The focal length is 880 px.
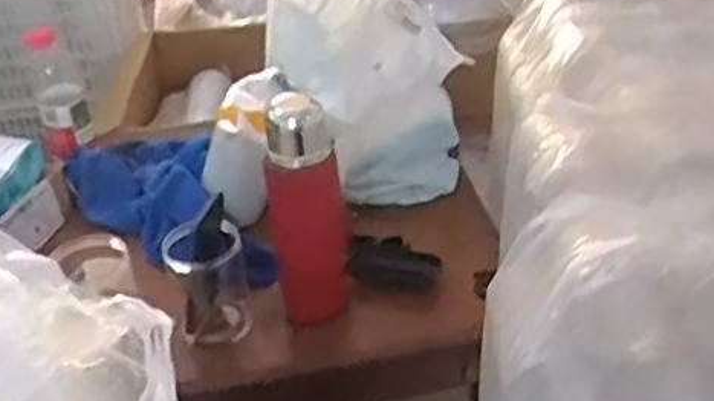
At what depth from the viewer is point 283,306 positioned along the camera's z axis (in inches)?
41.34

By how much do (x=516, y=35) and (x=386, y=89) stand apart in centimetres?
19.3

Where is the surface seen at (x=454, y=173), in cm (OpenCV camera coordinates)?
(13.9, -3.8, 123.9)

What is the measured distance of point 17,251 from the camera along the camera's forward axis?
650 millimetres

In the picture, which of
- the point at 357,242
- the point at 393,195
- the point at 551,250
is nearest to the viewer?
the point at 551,250

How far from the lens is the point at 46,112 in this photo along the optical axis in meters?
1.256

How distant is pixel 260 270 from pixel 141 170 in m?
0.280

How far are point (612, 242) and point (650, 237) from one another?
0.093ft

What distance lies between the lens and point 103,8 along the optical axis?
5.616ft

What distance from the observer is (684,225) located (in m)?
0.647

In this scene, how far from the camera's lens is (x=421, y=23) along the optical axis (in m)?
1.067

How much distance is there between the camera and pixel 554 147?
2.428 ft

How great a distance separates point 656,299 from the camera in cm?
63.7

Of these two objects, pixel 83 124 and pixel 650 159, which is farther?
pixel 83 124

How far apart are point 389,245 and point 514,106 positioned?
0.814ft

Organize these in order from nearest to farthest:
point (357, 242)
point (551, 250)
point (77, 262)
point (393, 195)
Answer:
point (551, 250) < point (77, 262) < point (357, 242) < point (393, 195)

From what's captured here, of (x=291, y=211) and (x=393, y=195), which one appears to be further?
(x=393, y=195)

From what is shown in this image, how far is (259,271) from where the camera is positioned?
1.038 meters

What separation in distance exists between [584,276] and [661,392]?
0.122 m

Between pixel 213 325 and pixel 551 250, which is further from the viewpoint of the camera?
pixel 213 325

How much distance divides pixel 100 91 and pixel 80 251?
0.761 meters

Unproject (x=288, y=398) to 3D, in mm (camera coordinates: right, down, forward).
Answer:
(-73, 213, 958)

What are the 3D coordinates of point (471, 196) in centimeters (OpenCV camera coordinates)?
(16.3, -0.5, 123.5)
